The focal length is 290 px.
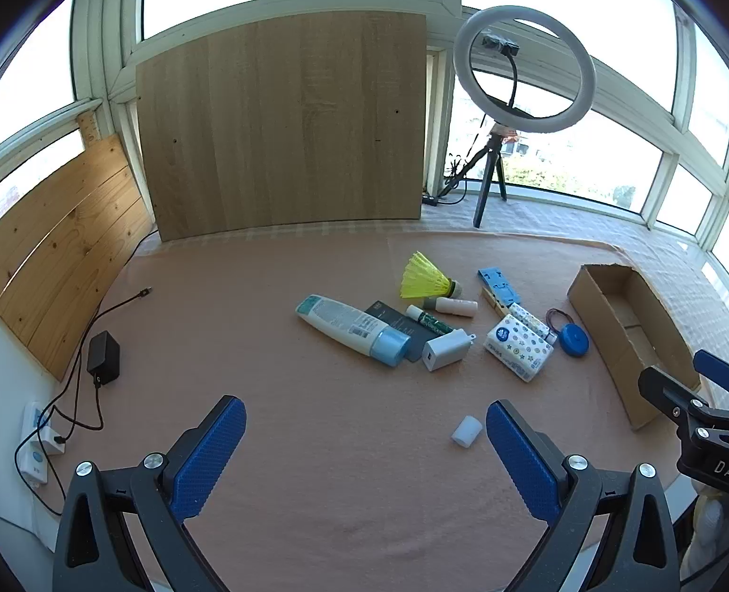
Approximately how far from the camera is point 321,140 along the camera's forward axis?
0.449m

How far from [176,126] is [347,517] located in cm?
64.3

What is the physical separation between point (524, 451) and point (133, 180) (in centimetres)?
78.5

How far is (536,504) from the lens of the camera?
0.188 ft

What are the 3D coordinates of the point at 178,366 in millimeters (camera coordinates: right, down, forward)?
(-237, 86, 308)

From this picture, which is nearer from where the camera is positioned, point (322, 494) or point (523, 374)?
point (322, 494)

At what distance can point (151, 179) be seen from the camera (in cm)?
43.9

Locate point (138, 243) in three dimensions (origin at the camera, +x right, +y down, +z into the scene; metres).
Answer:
(-0.519, -0.131, 0.513)

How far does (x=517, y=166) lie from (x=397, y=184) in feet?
1.277

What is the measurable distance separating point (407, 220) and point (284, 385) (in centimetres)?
38.1

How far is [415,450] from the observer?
0.247 metres

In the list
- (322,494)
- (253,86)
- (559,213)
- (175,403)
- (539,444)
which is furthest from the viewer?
(559,213)

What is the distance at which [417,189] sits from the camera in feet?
1.676

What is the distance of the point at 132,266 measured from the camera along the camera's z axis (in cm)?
46.4

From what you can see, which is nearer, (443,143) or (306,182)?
(306,182)

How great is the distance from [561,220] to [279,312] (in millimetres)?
683

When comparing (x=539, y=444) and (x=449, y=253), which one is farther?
(x=449, y=253)

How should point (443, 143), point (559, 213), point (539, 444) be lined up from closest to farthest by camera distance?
point (539, 444) → point (443, 143) → point (559, 213)

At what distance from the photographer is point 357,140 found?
1.490ft

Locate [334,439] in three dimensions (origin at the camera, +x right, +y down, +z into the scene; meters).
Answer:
(-0.029, 0.138, 0.256)

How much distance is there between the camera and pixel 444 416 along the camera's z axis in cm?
27.1

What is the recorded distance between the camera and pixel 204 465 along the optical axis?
0.225ft

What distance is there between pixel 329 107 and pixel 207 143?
22.9 centimetres
